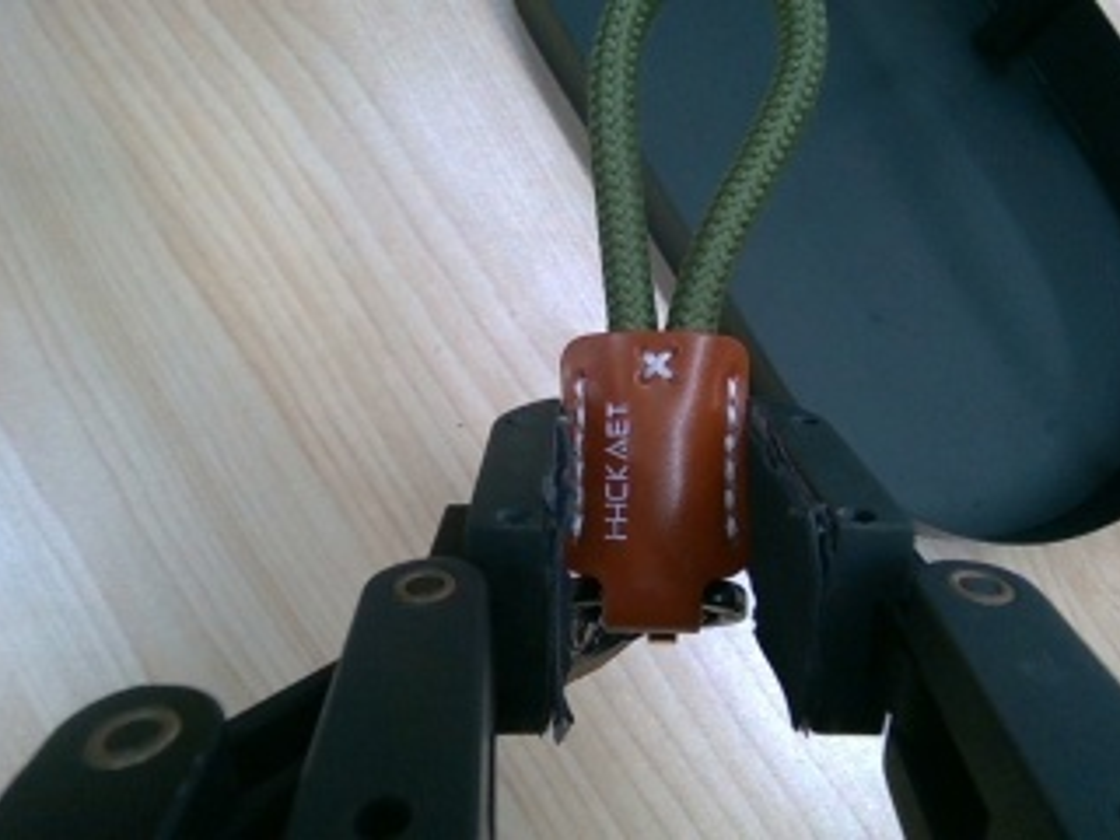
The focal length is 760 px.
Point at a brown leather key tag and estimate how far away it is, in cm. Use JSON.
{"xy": [649, 383], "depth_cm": 9.2}
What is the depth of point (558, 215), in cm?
24.0
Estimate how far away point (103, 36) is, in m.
0.234
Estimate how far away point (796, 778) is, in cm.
22.3
